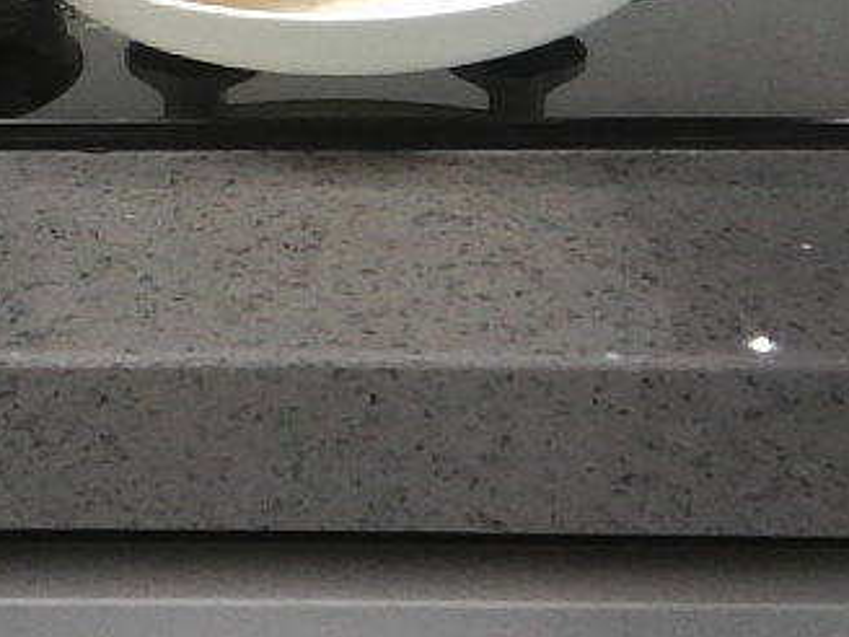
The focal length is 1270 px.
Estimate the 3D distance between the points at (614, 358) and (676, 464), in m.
0.03
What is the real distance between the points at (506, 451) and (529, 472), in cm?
0.7
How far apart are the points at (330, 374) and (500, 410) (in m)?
0.03
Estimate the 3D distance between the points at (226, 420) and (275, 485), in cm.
1.7
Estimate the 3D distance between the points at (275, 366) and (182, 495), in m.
0.03
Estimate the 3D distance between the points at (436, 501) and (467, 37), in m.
0.09
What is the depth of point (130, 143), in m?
0.31
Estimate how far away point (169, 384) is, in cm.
23.3
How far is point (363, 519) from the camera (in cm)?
24.4
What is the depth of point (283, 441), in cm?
23.9
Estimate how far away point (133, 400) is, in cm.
23.5
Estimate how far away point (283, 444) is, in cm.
23.9
